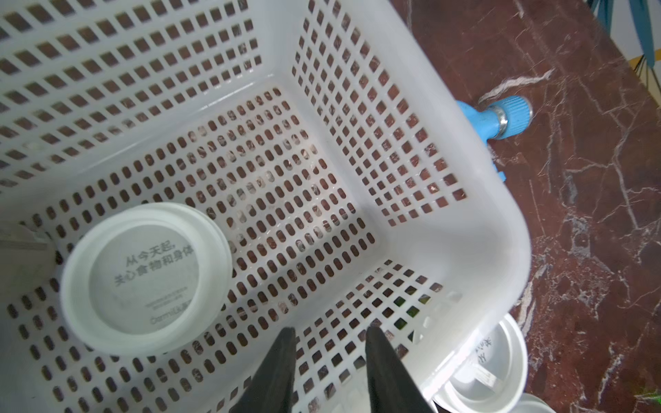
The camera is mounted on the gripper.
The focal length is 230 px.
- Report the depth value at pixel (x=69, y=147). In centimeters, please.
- 16.7 centimeters
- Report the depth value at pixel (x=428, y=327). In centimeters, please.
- 12.5 centimeters
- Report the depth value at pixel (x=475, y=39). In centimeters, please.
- 28.4 centimeters
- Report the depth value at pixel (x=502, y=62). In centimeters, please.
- 28.5 centimeters
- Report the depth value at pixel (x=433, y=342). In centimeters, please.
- 11.5 centimeters
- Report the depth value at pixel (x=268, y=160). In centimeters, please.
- 21.1 centimeters
